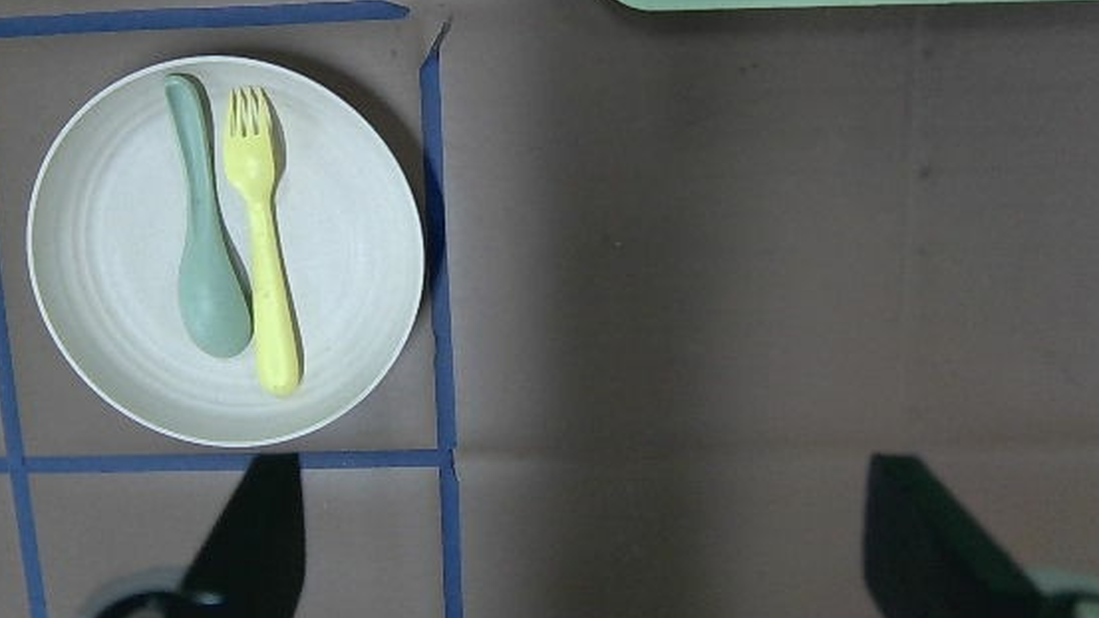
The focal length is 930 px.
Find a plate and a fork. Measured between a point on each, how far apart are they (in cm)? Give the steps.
Plate: at (110, 193), depth ≈ 48.2 cm
Fork: at (251, 167), depth ≈ 46.3 cm
Gap across the image ≈ 7.9 cm
Depth gap = 48.2 - 46.3 = 1.9 cm
Straight-line distance = sqrt(gap across the image^2 + depth gap^2) = sqrt(7.9^2 + 1.9^2) = 8.1 cm
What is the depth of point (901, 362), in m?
0.483
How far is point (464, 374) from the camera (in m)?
0.496
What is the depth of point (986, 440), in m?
0.489
